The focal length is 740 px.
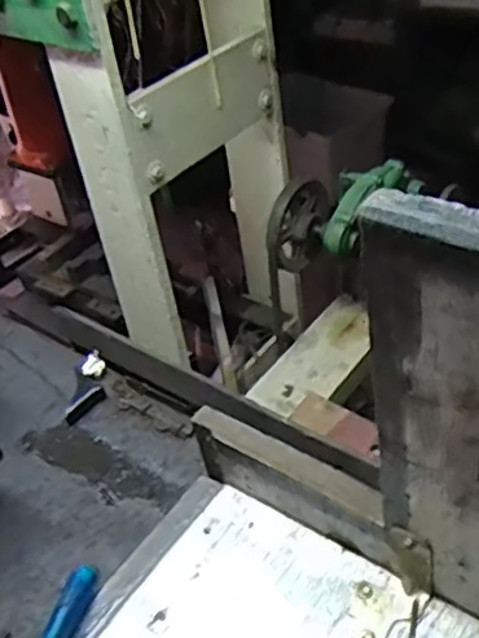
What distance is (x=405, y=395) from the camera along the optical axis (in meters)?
0.516

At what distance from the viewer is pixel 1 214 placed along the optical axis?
2.746m

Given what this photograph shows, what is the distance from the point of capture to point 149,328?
3.551 ft

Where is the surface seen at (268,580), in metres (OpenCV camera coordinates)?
(0.028, 0.239, 0.710)

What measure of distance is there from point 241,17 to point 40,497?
2.263ft

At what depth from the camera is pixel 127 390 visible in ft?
3.132

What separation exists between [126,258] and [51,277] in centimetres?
39.8

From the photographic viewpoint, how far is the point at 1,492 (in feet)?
2.842

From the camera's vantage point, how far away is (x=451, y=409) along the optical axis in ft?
1.609

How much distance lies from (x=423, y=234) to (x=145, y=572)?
1.568 feet

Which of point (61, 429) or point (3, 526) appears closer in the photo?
point (3, 526)

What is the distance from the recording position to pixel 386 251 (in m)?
0.443

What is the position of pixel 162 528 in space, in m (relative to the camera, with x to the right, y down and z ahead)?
(-0.077, 0.210, 0.779)

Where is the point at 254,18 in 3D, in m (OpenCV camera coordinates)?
(0.021, -0.432, 1.023)

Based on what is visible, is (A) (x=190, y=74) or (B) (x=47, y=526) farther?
(A) (x=190, y=74)

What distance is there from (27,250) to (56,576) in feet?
3.434

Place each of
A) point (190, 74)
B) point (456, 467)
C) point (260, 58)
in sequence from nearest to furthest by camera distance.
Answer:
point (456, 467)
point (190, 74)
point (260, 58)

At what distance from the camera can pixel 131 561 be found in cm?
76.3

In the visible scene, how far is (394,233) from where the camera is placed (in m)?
0.427

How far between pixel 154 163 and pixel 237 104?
0.170 meters

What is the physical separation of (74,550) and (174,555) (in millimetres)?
126

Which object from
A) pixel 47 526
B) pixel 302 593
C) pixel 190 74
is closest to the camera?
pixel 302 593

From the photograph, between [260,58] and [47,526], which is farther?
[260,58]
